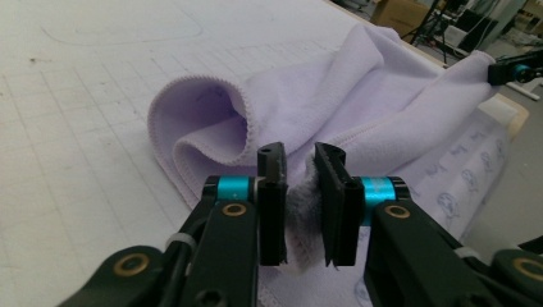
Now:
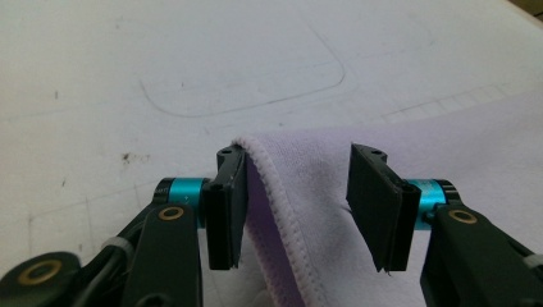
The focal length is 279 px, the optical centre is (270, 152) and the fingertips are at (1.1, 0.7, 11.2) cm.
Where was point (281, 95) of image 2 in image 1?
[152, 38]
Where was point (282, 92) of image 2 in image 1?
[153, 37]
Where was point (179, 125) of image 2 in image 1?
[74, 49]
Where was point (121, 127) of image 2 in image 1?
[27, 46]
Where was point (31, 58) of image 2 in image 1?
out of view
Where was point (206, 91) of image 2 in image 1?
[95, 34]
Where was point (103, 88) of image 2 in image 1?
[9, 28]
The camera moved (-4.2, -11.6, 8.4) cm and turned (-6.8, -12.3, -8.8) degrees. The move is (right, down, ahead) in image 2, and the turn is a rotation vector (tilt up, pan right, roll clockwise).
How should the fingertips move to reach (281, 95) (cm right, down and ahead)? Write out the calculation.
In image 1: (152, 38)
Lens distortion: small
Corrected for the turn = (152, 38) rotated by (6.8, 12.3, 8.8) degrees = (234, -7)
Shift in y = -7 - 95 = -102 px
Pixels from centre = -7 - 152 = -159 px
Depth = (focal length * move down - pixels from centre * move ahead) / shift = (279 * (-11.6) - (-159) * 8.4) / (-102) = (-3236.4 - (-1335.6)) / (-102) = -1900.8 / (-102) = 18.6 cm
Right of the camera = (x - centre x) * depth / focal length = (281 - 270) * 18.6 / 279 = 0.7 cm
Down from the camera = (y - centre y) * depth / focal length = (95 - 152) * 18.6 / 279 = -3.8 cm
From the fingertips = (right, down, depth) - fingertips = (0.7, -3.8, 18.6) - (1.1, 0.7, 11.2) = (-0.4, -4.5, 7.4) cm
Between the fingers? no
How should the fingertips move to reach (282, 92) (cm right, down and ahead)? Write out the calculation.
In image 1: (153, 37)
Lens distortion: small
Corrected for the turn = (153, 37) rotated by (6.8, 12.3, 8.8) degrees = (235, -8)
Shift in y = -8 - 92 = -100 px
Pixels from centre = -8 - 152 = -160 px
Depth = (focal length * move down - pixels from centre * move ahead) / shift = (279 * (-11.6) - (-160) * 8.4) / (-100) = (-3236.4 - (-1344)) / (-100) = -1892.4 / (-100) = 18.9 cm
Right of the camera = (x - centre x) * depth / focal length = (282 - 270) * 18.9 / 279 = 0.8 cm
Down from the camera = (y - centre y) * depth / focal length = (92 - 152) * 18.9 / 279 = -4.1 cm
From the fingertips = (right, down, depth) - fingertips = (0.8, -4.1, 18.9) - (1.1, 0.7, 11.2) = (-0.3, -4.8, 7.7) cm
Between the fingers? no
